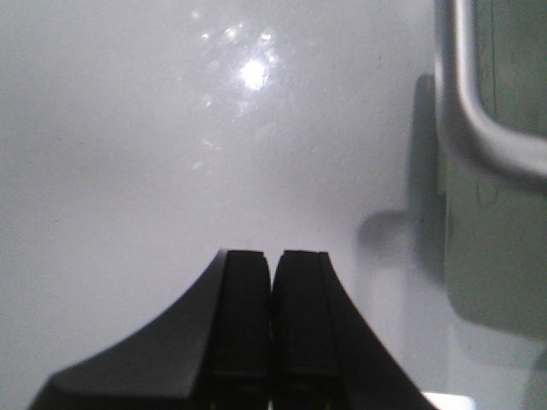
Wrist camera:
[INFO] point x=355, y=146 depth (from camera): 377 millimetres
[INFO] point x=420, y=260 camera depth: 358 millimetres
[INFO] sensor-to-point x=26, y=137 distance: 366 millimetres
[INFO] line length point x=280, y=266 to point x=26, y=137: 343 millimetres
